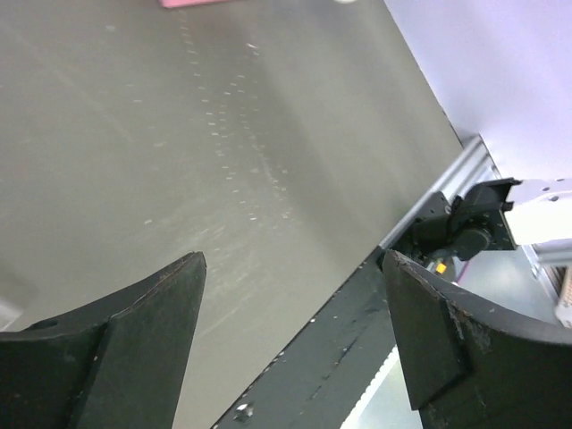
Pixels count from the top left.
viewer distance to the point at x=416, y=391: 11 cm
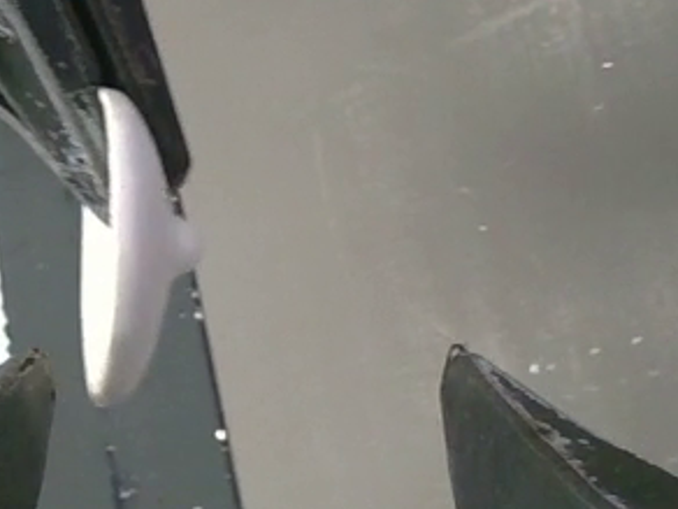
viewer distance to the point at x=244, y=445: 38 cm
